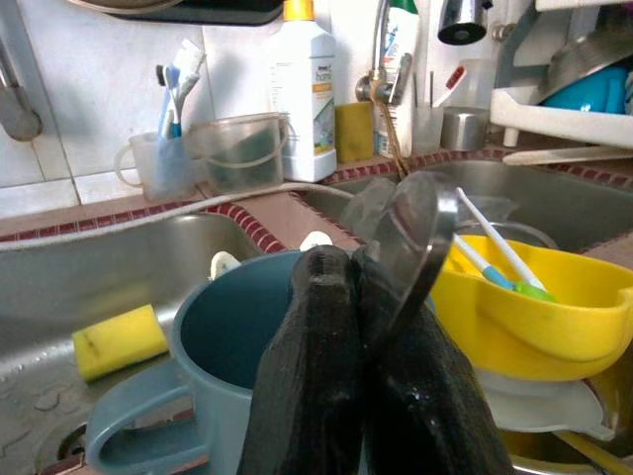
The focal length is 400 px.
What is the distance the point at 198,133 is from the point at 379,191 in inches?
10.27

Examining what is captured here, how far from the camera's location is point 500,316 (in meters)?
0.16

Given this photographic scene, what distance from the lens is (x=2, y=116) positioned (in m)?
0.40

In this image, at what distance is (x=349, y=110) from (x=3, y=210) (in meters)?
0.49

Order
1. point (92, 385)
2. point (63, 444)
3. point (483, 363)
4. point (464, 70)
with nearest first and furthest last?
point (483, 363) → point (63, 444) → point (92, 385) → point (464, 70)

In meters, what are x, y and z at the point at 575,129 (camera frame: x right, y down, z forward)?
(0.385, -0.159, 0.589)

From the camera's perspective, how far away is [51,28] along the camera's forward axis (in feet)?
1.47

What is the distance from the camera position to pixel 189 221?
0.50 m

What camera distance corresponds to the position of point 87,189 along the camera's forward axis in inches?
20.57

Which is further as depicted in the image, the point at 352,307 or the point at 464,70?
the point at 464,70

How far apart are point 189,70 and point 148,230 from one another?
194 mm

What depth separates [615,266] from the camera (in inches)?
8.11

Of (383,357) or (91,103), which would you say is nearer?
(383,357)

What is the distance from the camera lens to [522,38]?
703 mm

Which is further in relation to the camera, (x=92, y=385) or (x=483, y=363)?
(x=92, y=385)

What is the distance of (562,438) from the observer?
0.545ft

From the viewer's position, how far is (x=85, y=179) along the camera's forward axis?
51.8 cm

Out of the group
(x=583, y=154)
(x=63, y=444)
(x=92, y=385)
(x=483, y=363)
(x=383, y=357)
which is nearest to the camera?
(x=383, y=357)

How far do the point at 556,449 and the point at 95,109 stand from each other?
1.839 feet

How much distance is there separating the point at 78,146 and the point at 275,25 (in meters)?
0.31

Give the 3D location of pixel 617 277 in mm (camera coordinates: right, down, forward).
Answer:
(154, 22, 202)

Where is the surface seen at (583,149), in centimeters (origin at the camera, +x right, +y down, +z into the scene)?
(41.7, -13.5, 61.8)

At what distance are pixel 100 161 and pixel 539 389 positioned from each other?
0.54 metres
